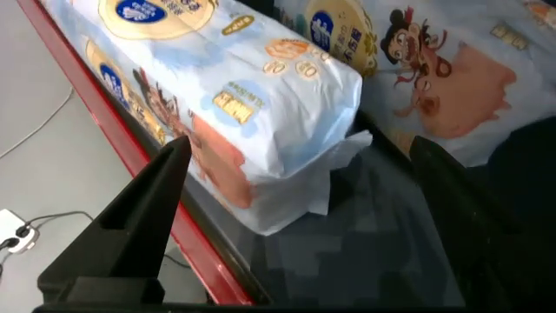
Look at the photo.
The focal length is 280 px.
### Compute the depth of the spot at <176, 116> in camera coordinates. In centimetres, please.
13.3 centimetres

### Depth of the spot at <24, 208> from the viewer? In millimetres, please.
1308 millimetres

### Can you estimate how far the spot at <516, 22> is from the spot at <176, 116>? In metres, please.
0.177 metres

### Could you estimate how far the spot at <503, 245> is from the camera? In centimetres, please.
7.2 centimetres

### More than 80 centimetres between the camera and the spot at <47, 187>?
yes

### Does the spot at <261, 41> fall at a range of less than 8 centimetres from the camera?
no

